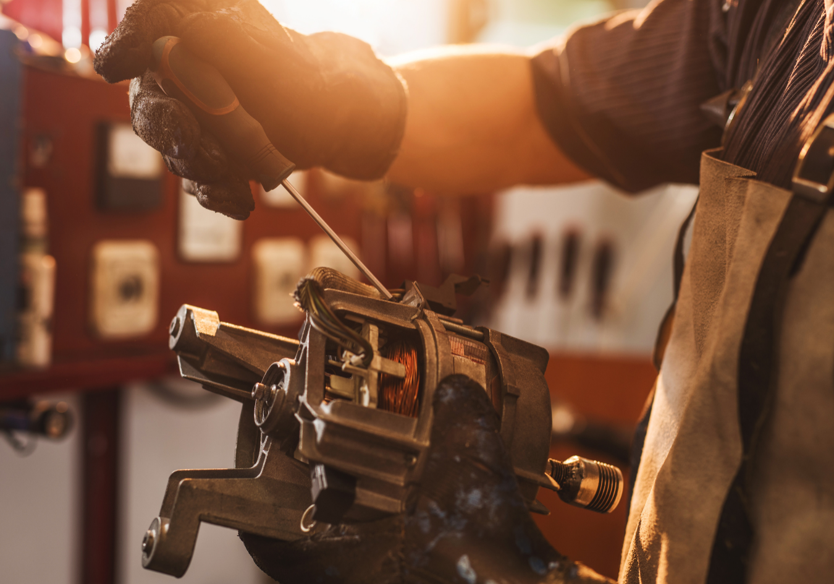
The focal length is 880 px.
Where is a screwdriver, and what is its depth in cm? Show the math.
Pixel: (233, 126)
Edges: (156, 41), (391, 297)
Span in pixels = √((391 − 156)² + (297 − 41)²) = 348 px
Actual span ≈ 19.3 cm
Depth = focal length × actual span ÷ span in pixels = 880 × 19.3 ÷ 348 = 48.8 cm
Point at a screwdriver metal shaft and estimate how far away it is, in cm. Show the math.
Pixel: (336, 240)
Edges: (283, 180), (390, 298)
Span in pixels = √((390 − 283)² + (298 − 180)²) = 159 px
Actual span ≈ 9.7 cm
Depth = focal length × actual span ÷ span in pixels = 880 × 9.7 ÷ 159 = 53.7 cm
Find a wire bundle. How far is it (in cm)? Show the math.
Pixel: (330, 320)
Edges: (297, 286), (369, 364)
Span in pixels = √((369 − 297)² + (364 − 286)²) = 106 px
Actual span ≈ 5.6 cm
Depth = focal length × actual span ÷ span in pixels = 880 × 5.6 ÷ 106 = 46.5 cm
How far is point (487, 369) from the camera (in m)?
0.498
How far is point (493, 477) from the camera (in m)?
0.458
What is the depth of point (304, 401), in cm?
44.6
